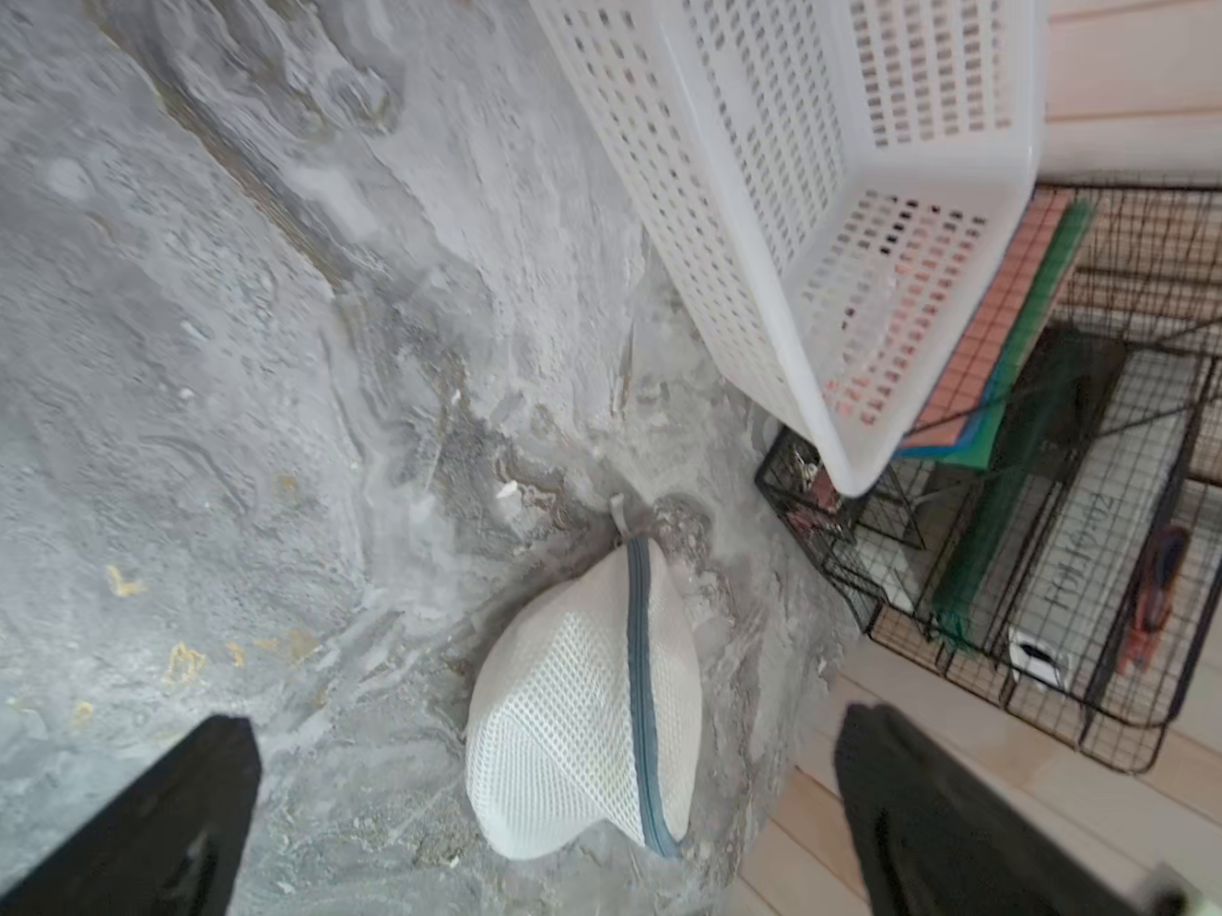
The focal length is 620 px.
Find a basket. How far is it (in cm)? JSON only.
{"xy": [1212, 265], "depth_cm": 44.6}
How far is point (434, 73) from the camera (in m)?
0.24
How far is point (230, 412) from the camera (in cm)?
22.7
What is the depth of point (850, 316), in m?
0.39
